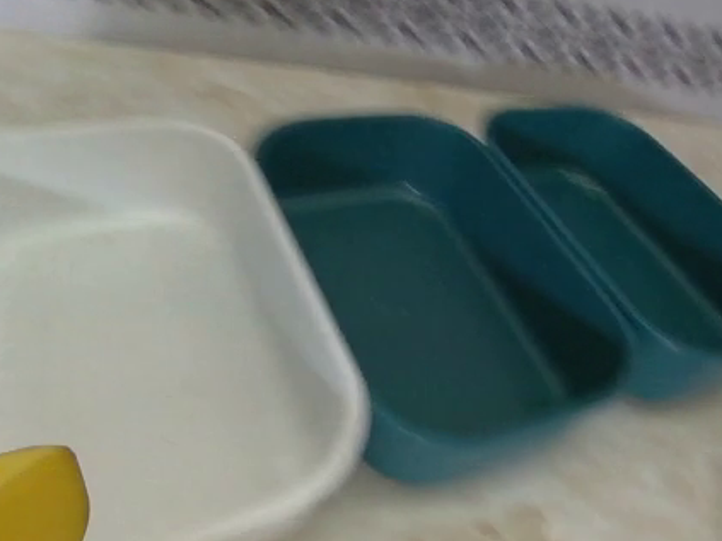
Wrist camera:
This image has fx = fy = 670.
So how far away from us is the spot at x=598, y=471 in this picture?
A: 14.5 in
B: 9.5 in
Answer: A
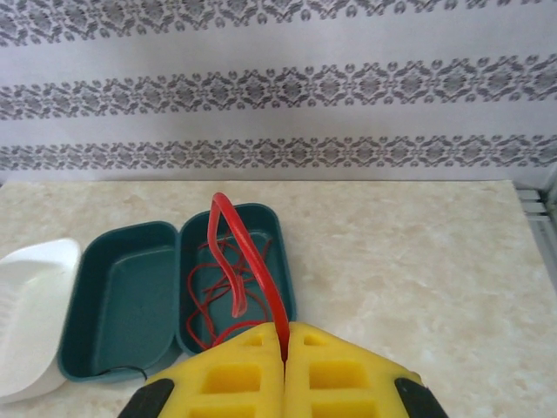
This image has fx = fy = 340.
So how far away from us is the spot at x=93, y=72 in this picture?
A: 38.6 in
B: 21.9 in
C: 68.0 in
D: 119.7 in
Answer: B
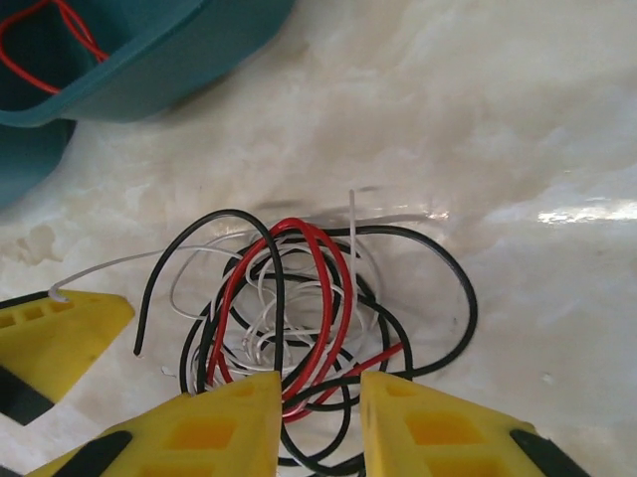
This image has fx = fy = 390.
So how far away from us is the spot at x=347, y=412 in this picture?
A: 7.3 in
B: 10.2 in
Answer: A
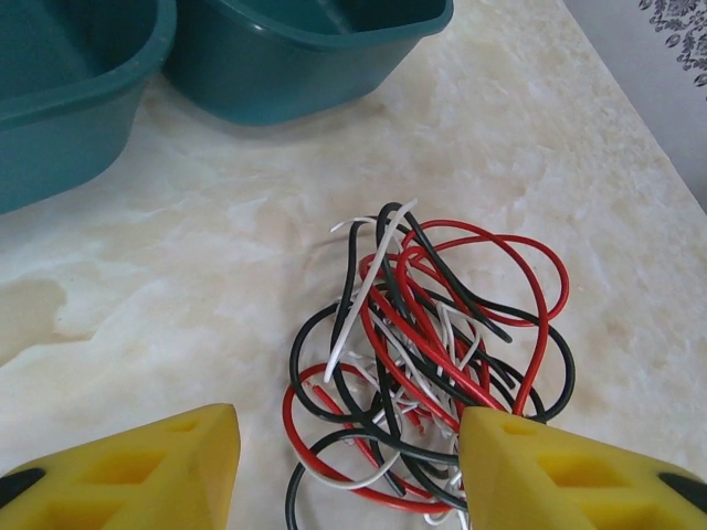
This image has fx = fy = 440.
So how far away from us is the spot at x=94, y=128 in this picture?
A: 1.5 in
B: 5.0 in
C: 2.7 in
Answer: B
